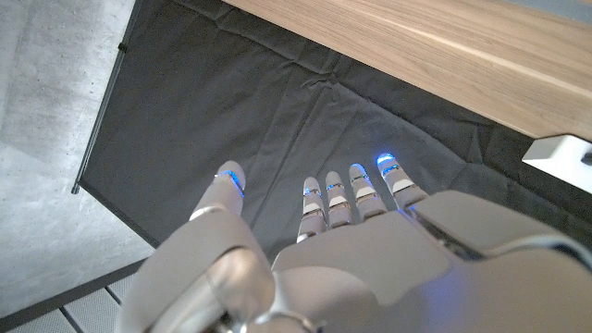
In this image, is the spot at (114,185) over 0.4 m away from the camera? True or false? True.
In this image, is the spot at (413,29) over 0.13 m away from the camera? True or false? True.
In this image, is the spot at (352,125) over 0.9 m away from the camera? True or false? False.
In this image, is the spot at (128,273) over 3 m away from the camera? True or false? False.
